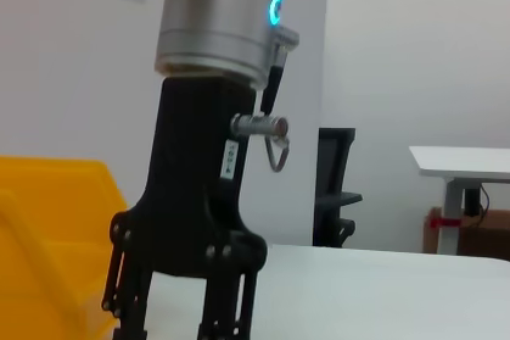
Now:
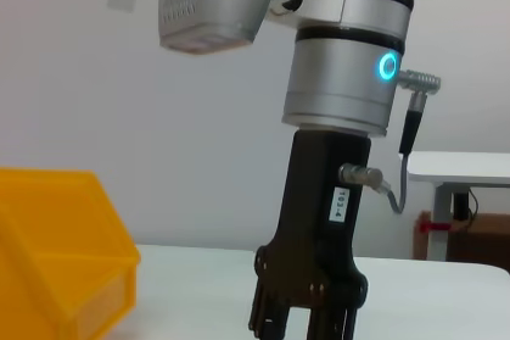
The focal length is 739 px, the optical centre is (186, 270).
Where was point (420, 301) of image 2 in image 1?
[430, 294]
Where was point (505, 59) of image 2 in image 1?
out of view
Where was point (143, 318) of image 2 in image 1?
[151, 308]
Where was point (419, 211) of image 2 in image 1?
[429, 207]
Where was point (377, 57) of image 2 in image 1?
moved
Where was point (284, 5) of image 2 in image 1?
moved
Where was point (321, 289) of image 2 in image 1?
moved
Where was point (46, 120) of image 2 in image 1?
[56, 110]
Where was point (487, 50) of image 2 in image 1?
[500, 45]
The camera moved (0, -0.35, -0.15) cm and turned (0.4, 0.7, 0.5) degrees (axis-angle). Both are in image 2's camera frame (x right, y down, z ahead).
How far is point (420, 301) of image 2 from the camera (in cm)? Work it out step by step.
In image 1: (430, 294)
Lens distortion: small
Corrected for the turn = (430, 294) rotated by (-0.4, -0.7, -0.5) degrees = (420, 297)
Shift in y = 297 − 301 = -4 px, too small to triangulate
Estimated depth ≈ 63.1 cm
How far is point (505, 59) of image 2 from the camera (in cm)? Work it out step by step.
In image 1: out of view, so can't triangulate
Estimated depth ≈ 253.3 cm
